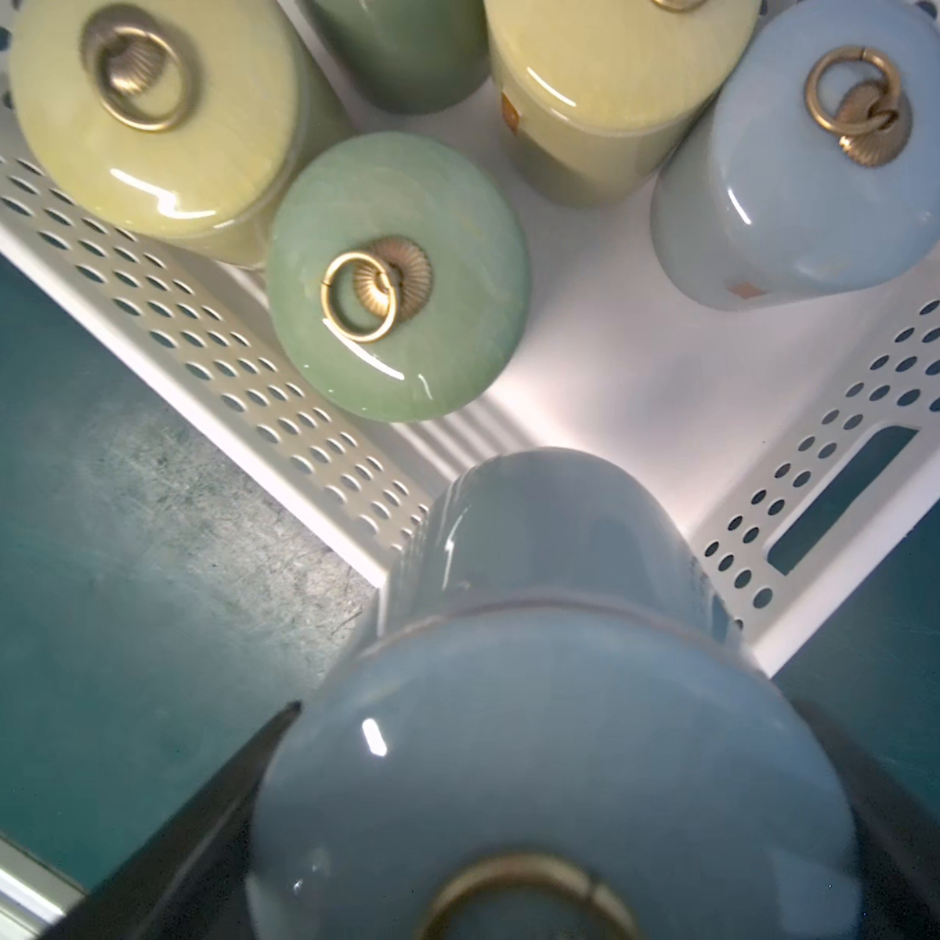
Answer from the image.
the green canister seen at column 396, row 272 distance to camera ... 14.3 centimetres
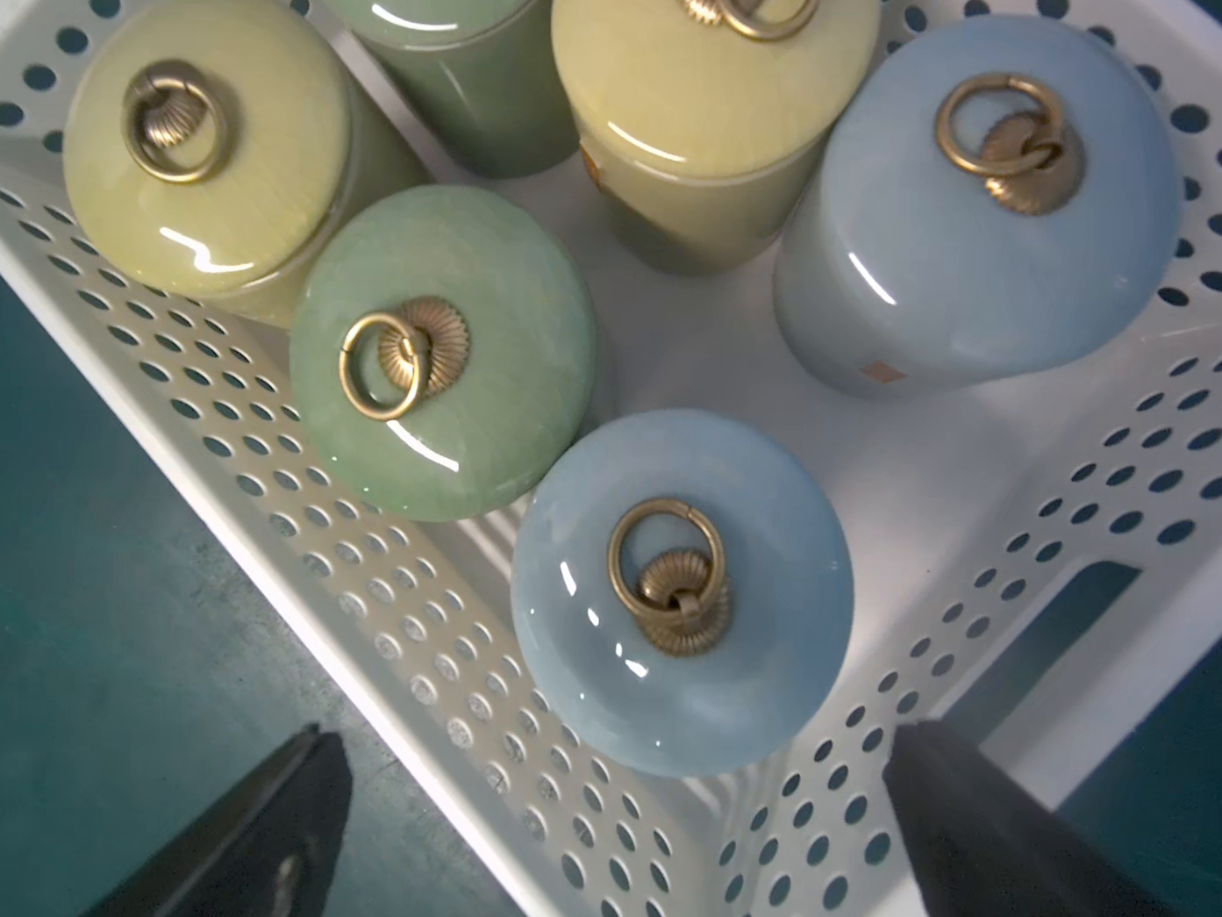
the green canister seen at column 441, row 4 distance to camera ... 15.5 centimetres
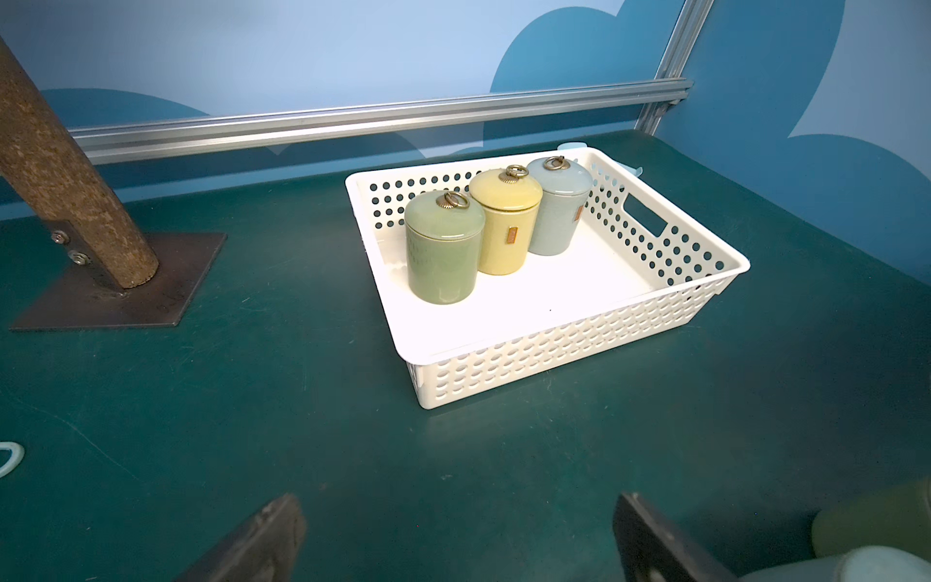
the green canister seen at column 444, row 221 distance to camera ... 29.7 centimetres
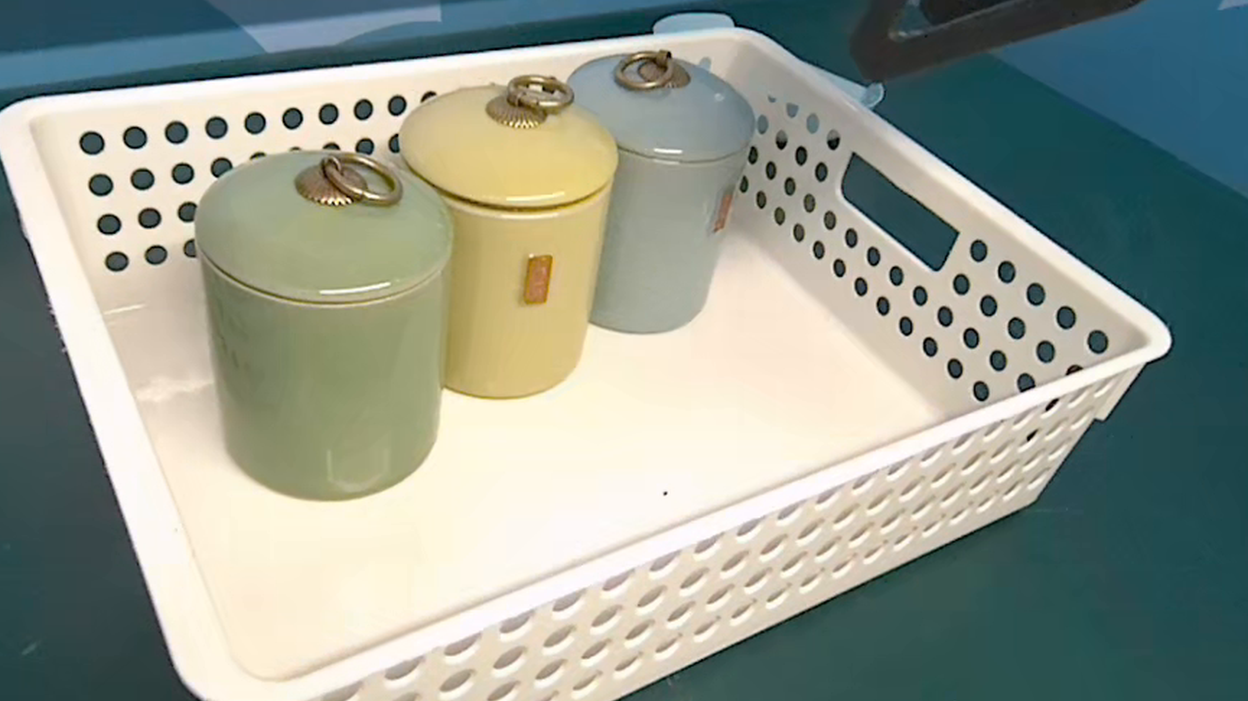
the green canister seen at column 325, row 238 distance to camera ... 28.4 centimetres
